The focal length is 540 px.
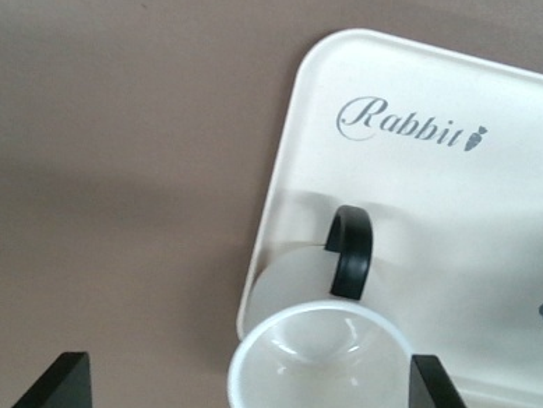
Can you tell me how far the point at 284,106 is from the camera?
0.318 m

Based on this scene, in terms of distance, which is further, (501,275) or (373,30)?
(501,275)

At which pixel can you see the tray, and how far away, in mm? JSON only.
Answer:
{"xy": [503, 137], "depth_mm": 315}

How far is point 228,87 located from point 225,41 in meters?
0.026

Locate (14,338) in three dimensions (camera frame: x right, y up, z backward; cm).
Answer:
(-17.4, -9.1, -37.3)

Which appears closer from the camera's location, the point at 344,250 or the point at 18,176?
the point at 344,250

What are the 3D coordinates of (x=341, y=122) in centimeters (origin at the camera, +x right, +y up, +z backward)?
(4.1, 4.8, -31.6)

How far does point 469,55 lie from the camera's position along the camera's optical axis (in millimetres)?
305

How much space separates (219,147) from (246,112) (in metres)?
0.027

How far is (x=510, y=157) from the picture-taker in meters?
0.319

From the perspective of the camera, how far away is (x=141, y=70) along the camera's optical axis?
1.034ft

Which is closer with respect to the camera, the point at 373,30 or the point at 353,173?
the point at 373,30

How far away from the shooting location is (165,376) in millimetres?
377

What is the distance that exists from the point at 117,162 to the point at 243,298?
0.115 meters

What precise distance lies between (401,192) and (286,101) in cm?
8.9

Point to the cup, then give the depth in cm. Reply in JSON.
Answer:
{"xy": [320, 383], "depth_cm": 34.4}

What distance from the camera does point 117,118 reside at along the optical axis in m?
0.324

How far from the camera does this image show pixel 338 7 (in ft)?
0.983

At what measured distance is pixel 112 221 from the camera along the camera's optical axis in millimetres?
344
